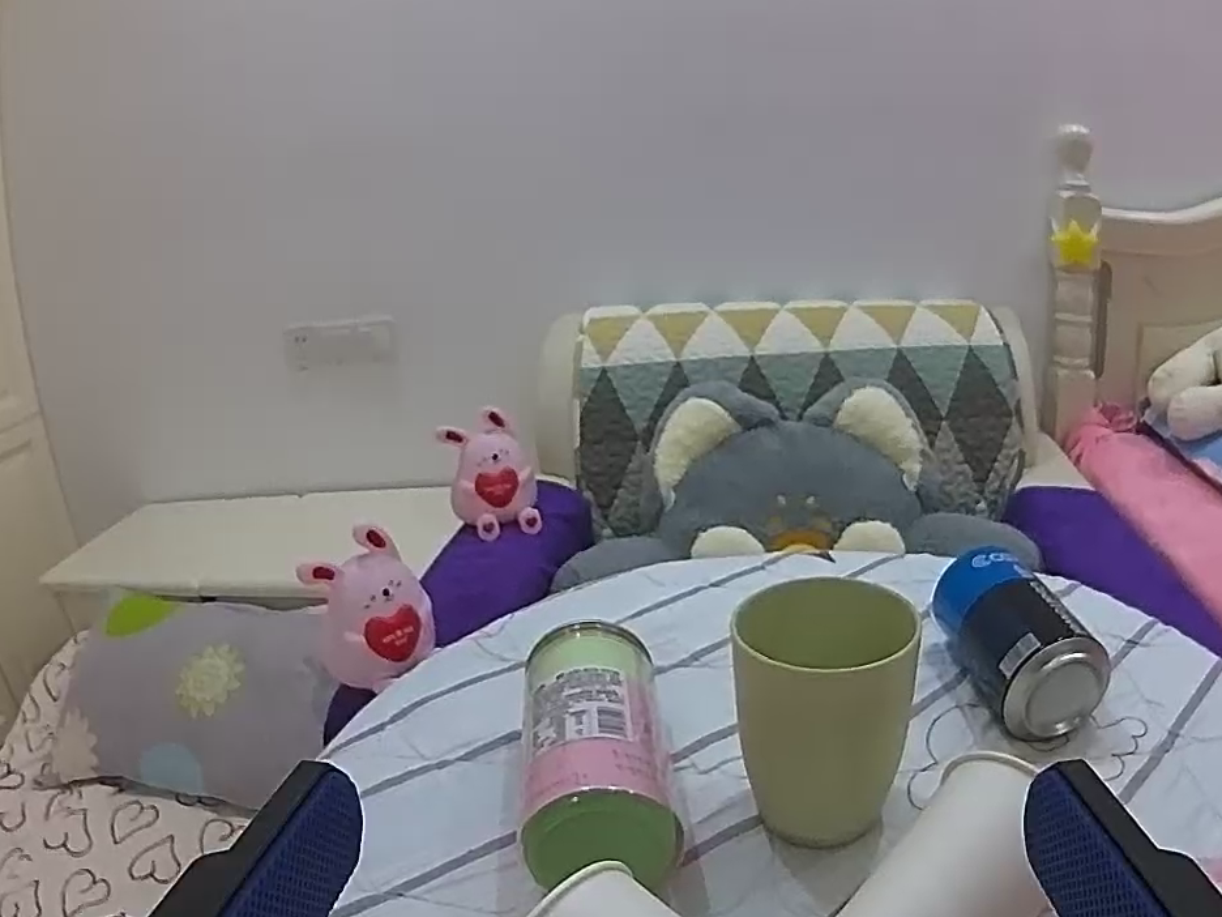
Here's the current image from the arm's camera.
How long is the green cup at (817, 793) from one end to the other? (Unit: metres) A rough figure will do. It measures roughly 0.12 m.
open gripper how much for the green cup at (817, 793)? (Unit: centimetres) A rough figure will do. Close to 7 cm.
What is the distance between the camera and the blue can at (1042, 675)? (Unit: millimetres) Somewhere near 365 mm.
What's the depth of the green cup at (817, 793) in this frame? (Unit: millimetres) 320 mm from the camera.
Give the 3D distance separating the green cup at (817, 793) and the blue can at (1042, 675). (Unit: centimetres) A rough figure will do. Around 13 cm, point to point.
